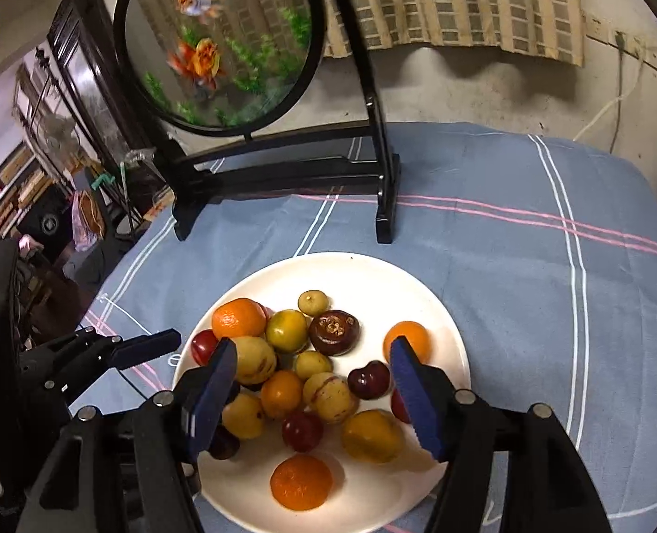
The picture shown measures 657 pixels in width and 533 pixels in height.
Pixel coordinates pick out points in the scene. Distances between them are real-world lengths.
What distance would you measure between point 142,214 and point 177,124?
1626 mm

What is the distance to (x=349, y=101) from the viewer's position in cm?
86.5

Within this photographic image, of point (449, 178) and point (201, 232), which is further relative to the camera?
point (201, 232)

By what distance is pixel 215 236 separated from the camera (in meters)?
0.40

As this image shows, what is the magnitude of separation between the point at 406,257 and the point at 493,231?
0.10 metres

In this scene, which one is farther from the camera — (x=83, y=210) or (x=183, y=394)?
(x=83, y=210)

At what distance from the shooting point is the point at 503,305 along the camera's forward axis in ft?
0.71

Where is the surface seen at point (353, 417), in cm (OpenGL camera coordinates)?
(1.8, -10.4, -17.6)

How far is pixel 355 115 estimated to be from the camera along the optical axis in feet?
2.97

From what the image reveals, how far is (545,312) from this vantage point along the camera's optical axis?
0.639 feet

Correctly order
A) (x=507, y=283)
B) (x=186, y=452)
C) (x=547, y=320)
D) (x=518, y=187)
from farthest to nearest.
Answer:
(x=518, y=187)
(x=507, y=283)
(x=547, y=320)
(x=186, y=452)

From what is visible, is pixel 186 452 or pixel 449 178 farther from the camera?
pixel 449 178

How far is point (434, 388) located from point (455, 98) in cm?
94.2

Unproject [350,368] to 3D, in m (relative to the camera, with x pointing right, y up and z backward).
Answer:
(0.019, -0.085, -0.227)

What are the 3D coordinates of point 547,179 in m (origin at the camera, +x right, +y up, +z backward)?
(0.281, 0.111, -0.271)

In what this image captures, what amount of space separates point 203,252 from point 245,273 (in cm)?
10.9

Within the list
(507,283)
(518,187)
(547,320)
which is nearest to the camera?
(547,320)

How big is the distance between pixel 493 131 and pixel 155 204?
4.617 feet

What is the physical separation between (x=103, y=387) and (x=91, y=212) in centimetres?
174.6

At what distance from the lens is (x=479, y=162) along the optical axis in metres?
0.33

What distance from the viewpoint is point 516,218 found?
0.26m

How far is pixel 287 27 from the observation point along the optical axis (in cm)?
20.6

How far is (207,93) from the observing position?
0.29 metres
